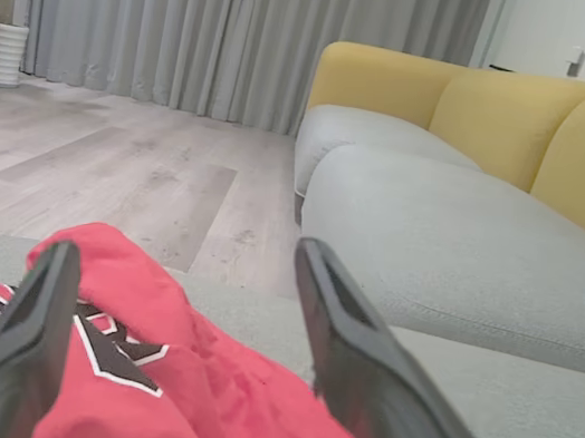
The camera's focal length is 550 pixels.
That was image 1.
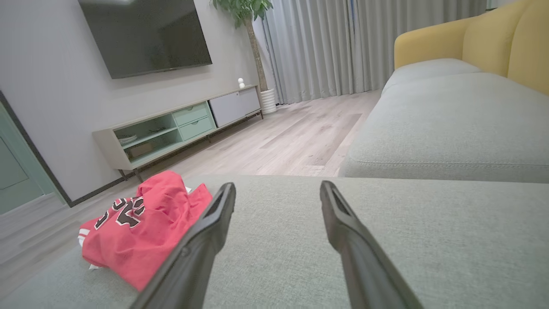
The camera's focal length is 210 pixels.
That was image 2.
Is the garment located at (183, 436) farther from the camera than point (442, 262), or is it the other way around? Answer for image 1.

point (442, 262)

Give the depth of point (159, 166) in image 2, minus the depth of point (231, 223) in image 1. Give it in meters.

0.36

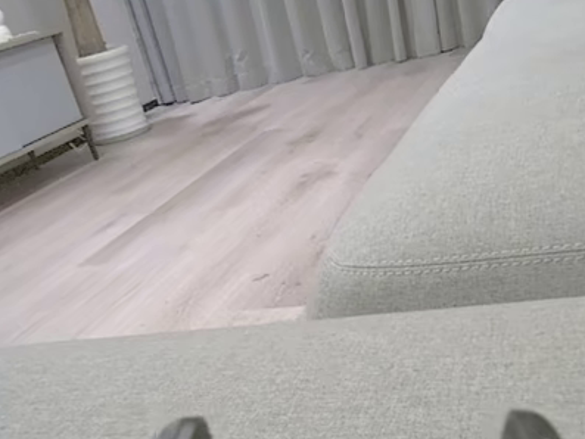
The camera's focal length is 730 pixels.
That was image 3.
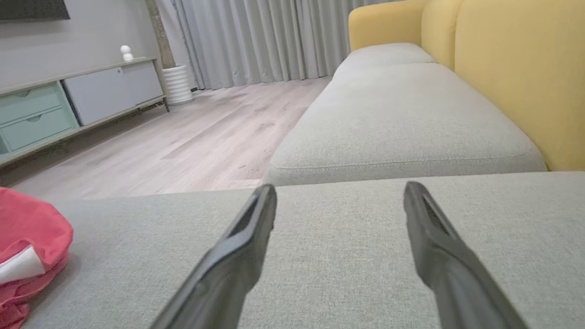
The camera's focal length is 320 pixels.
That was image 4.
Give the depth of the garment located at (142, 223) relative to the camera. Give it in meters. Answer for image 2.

0.33

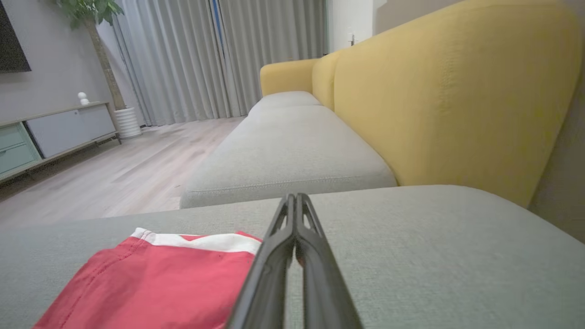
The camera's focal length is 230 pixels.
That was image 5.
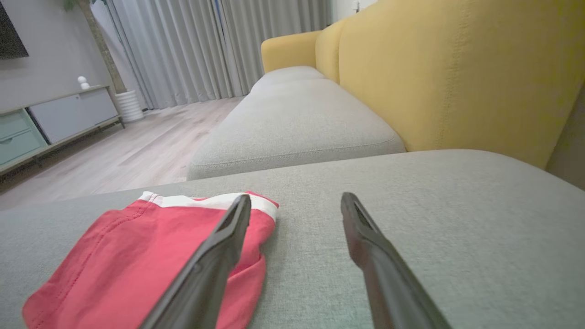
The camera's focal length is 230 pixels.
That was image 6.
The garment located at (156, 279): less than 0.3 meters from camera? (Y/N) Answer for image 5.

Y

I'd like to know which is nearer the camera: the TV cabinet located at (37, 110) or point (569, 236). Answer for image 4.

point (569, 236)

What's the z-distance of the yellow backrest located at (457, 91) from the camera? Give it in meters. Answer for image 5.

0.42

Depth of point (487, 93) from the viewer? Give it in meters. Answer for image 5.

0.41

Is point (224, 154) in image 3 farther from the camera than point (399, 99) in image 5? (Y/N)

Y

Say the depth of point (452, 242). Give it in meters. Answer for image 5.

0.27

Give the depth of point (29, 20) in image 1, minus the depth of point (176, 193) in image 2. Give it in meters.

3.07

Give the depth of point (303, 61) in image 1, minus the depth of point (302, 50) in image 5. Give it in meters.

0.48

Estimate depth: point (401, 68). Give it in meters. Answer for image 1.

2.78

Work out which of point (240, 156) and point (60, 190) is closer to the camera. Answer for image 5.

point (240, 156)

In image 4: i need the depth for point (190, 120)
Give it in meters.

2.63

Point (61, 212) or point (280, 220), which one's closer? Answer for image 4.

point (280, 220)

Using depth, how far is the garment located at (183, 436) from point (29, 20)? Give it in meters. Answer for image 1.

3.96

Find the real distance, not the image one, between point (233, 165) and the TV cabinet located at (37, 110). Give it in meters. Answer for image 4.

1.30

